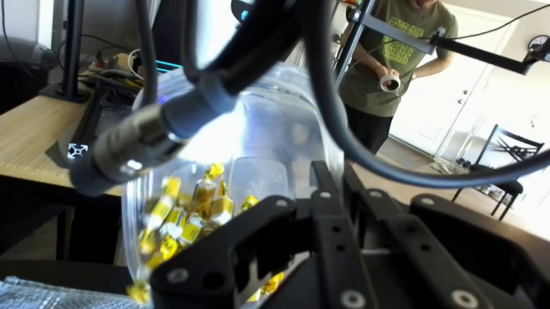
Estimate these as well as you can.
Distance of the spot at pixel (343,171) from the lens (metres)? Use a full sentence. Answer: The estimated depth of the spot at pixel (343,171) from the camera is 0.16 m.
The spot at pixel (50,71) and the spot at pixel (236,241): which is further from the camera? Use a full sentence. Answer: Comparing the spot at pixel (50,71) with the spot at pixel (236,241), the object at greater depth is the spot at pixel (50,71).
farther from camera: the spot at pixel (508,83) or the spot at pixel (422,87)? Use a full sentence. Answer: Seen from the camera, of the spot at pixel (508,83) and the spot at pixel (422,87) the further one is the spot at pixel (422,87).
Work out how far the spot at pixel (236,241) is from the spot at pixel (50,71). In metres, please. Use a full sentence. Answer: The vector from the spot at pixel (236,241) to the spot at pixel (50,71) has a length of 1.71 m.
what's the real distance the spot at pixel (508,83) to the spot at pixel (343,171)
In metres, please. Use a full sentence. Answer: The distance of the spot at pixel (508,83) from the spot at pixel (343,171) is about 4.69 m.
